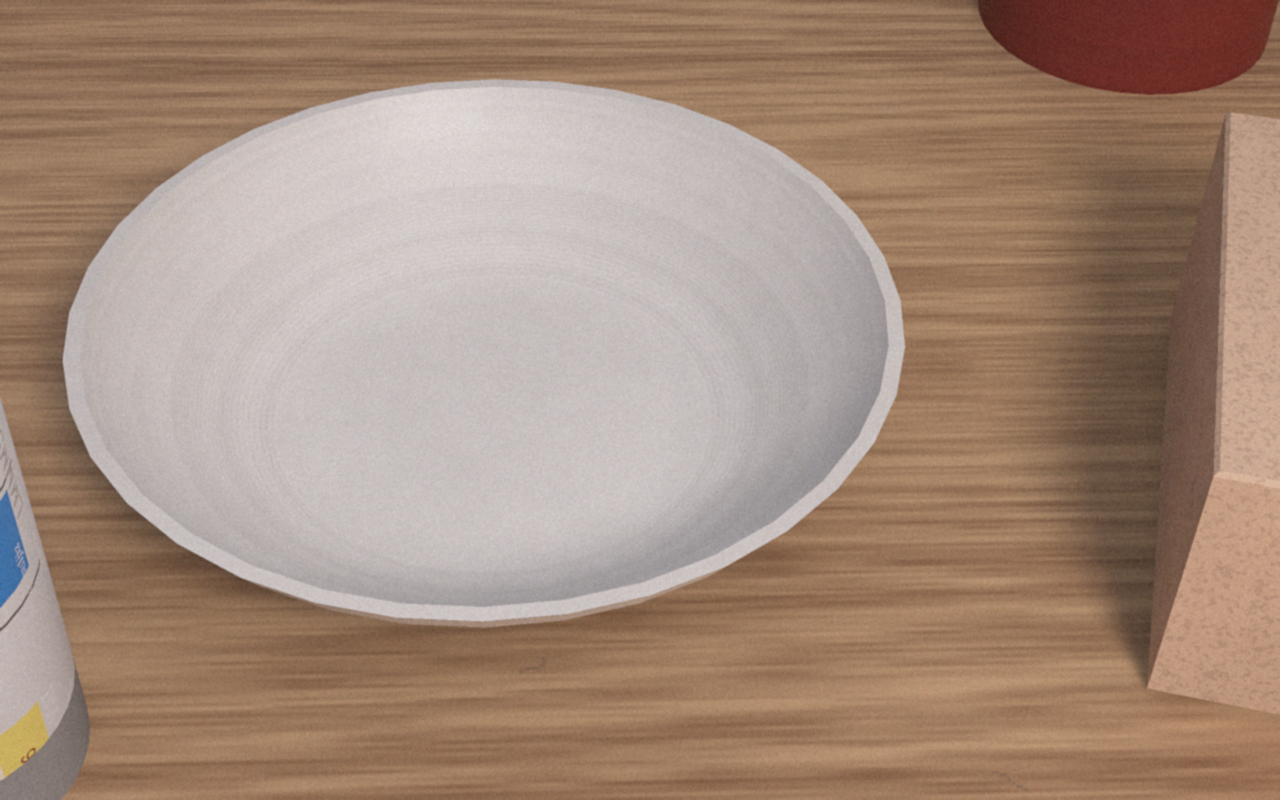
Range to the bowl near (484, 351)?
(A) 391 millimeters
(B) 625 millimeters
A
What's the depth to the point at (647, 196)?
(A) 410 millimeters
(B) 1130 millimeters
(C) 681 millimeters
A
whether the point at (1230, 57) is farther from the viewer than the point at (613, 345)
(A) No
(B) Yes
B
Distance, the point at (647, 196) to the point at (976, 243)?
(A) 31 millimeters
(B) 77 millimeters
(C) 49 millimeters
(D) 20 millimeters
B
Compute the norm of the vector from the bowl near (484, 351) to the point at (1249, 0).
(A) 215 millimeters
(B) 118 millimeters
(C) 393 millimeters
A
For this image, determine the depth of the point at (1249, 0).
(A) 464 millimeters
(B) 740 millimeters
A
